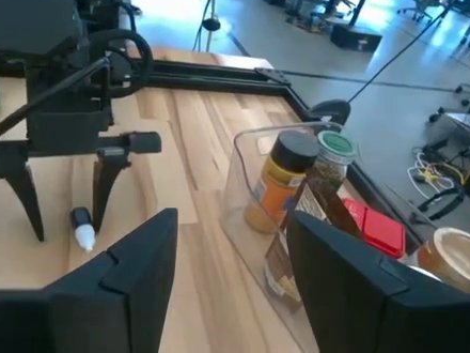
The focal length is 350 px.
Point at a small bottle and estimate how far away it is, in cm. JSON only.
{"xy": [293, 153], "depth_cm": 33.4}
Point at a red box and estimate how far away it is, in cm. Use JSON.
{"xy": [384, 230], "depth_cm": 31.8}
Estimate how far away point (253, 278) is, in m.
0.35
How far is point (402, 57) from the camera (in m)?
4.44
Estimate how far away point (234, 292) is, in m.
0.33
